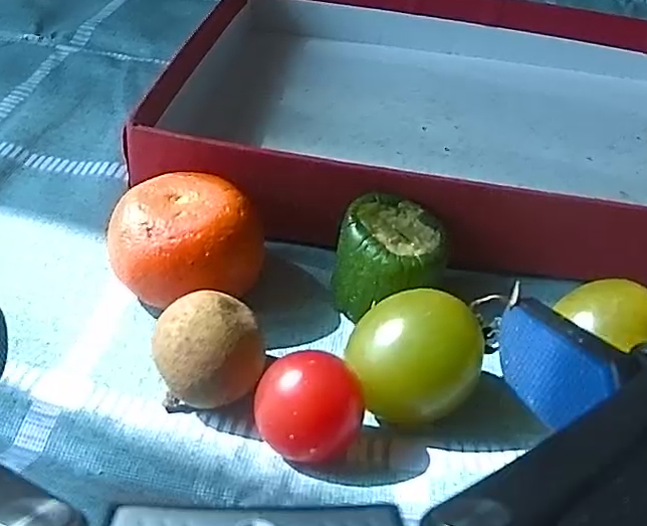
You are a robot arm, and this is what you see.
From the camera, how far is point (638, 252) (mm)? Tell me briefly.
The camera is separated from point (638, 252) by 227 mm.
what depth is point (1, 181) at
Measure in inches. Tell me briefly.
Measured from the camera, point (1, 181) is 10.1 in away.
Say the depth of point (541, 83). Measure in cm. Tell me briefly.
In camera coordinates, point (541, 83) has a depth of 36.3 cm.
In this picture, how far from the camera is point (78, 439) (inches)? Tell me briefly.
Point (78, 439) sits 6.7 in from the camera.
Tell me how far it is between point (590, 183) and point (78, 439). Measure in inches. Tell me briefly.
Measured in 3D, the distance from point (590, 183) to point (78, 439) is 8.6 in.
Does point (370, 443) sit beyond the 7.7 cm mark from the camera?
yes
